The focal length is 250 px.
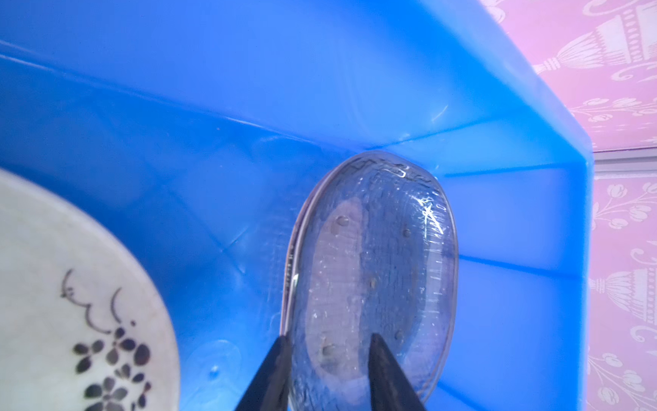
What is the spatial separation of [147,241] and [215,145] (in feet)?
0.148

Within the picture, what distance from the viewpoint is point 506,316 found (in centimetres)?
15.9

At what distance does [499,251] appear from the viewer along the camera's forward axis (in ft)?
0.546

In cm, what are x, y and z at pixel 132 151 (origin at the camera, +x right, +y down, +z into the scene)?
(-7.4, -1.9, 9.7)

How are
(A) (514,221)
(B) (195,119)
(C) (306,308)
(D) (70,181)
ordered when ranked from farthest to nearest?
(A) (514,221), (C) (306,308), (B) (195,119), (D) (70,181)

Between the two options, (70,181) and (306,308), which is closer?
(70,181)

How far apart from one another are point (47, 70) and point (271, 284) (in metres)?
0.111

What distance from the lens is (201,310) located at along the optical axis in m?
0.112

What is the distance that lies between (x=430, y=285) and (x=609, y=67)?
0.293 m

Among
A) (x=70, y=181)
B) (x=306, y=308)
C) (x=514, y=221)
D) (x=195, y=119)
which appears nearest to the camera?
(x=70, y=181)

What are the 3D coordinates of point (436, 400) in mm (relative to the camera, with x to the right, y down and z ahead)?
(80, 135, 191)

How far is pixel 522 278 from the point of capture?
155 millimetres

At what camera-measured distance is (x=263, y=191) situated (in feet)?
0.416

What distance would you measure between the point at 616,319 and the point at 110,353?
66.7 cm

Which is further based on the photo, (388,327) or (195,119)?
(388,327)

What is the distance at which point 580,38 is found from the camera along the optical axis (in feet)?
0.745

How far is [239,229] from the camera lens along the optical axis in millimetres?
121

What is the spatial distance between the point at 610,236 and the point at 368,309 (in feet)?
1.813

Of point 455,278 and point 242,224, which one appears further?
point 455,278

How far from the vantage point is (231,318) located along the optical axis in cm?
12.0

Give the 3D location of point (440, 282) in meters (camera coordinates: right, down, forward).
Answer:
(0.079, 0.050, 0.179)

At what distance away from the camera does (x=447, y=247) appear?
0.588ft

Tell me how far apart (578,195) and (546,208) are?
1.5 cm
